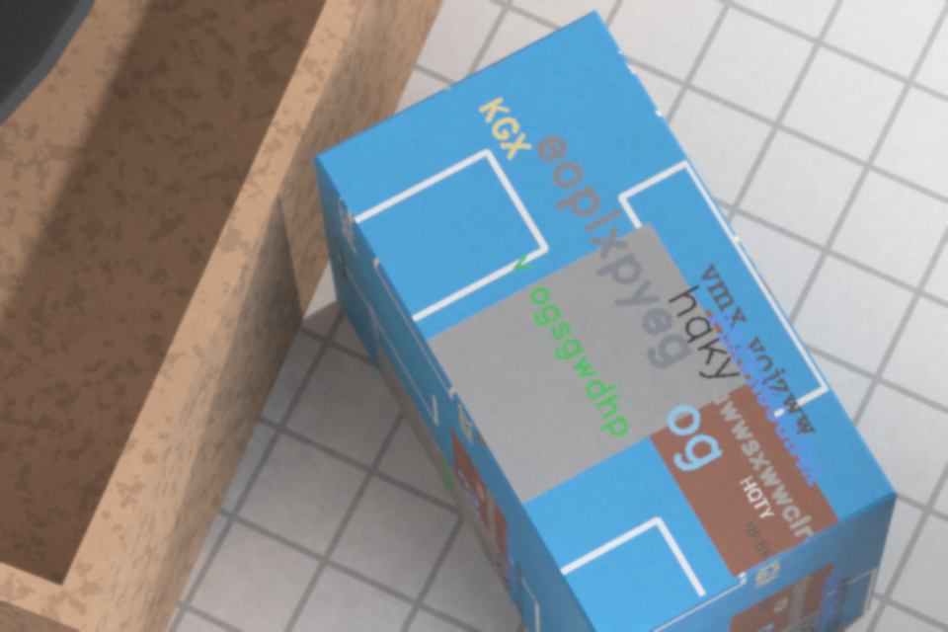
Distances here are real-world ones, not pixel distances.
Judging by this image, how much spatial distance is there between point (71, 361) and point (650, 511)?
0.505ft

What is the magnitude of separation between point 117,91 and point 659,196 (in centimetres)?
14.9

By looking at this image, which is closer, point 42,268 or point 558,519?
point 558,519

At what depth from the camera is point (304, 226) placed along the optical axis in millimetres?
824

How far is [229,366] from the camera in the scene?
0.80 meters

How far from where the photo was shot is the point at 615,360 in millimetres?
767

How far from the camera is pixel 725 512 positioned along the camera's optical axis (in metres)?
0.76

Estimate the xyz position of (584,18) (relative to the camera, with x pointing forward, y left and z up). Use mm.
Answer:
(791, -21, 58)

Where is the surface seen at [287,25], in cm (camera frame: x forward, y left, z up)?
(87.7, 4.0, 6.3)

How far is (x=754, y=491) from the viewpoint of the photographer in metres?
0.76

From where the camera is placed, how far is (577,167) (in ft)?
2.56

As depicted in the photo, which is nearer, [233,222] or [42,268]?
[233,222]

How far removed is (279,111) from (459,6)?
99 millimetres

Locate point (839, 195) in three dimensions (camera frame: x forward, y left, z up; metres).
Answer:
(0.864, -0.078, 0.026)

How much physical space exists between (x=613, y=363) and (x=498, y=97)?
59 mm

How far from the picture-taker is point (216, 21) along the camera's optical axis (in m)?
0.88

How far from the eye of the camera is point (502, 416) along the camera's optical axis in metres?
0.76

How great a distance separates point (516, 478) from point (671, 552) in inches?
1.27

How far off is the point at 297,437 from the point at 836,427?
0.448ft

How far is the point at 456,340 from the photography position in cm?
76.9
